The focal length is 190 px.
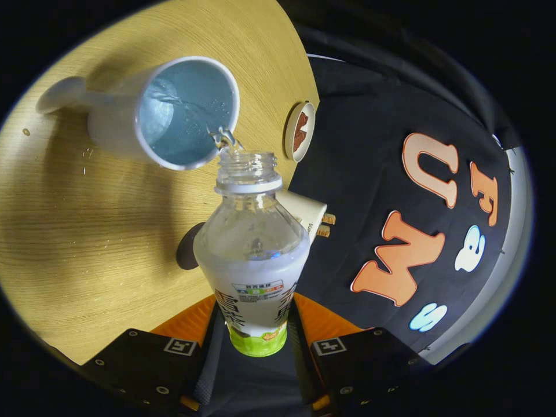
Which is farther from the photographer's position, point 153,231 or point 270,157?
point 153,231

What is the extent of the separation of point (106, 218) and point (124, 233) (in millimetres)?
36

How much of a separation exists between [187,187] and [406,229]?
678mm

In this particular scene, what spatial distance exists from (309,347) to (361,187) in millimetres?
649

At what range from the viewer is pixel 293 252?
0.276 feet

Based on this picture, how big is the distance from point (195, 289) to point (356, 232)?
21.18 inches

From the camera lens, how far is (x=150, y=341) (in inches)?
2.07

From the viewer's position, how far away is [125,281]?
173 mm

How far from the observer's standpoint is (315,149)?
69.3 centimetres

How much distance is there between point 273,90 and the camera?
1.105 feet

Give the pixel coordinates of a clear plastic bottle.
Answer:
(252, 255)

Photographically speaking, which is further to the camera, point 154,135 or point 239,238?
point 154,135

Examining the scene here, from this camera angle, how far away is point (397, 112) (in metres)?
0.597

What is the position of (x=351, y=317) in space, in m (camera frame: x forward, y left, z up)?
(0.579, -0.302, -0.475)

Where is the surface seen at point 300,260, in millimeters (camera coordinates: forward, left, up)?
(87, -11, -28)

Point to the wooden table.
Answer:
(73, 232)

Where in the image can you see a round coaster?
(299, 131)

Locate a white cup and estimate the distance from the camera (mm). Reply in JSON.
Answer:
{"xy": [171, 113], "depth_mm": 147}

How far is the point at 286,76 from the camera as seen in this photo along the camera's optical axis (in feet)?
1.183

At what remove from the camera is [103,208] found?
127 millimetres

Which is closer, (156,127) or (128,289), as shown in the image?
(156,127)
